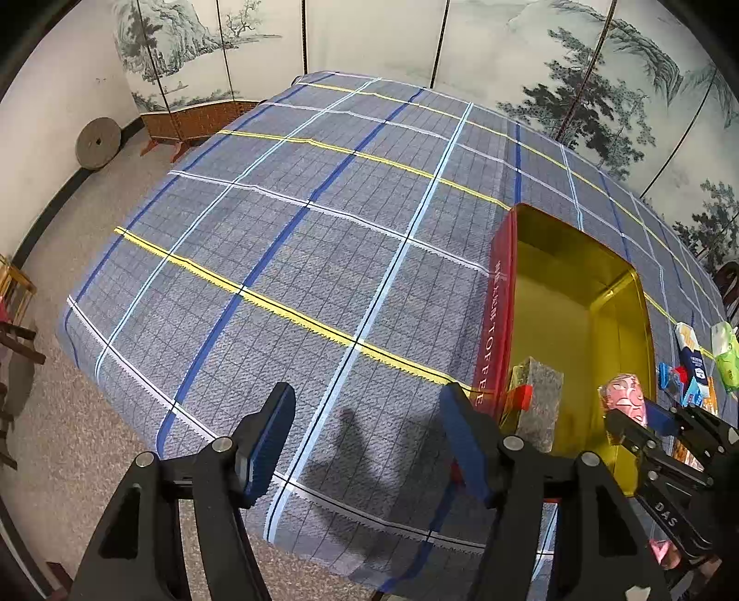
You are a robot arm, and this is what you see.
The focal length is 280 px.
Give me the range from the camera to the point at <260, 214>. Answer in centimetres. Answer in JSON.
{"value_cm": 25.7}
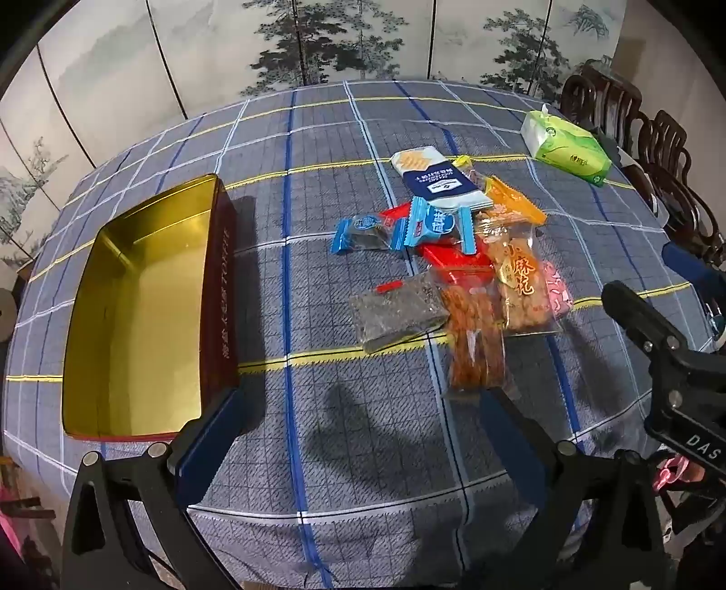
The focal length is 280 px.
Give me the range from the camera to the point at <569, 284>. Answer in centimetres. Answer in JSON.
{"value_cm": 21.1}
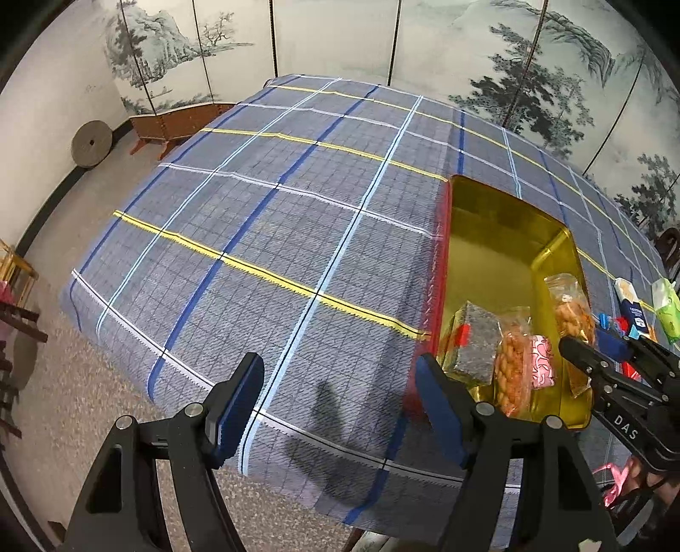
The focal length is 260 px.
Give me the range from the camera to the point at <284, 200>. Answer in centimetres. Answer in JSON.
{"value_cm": 27.8}
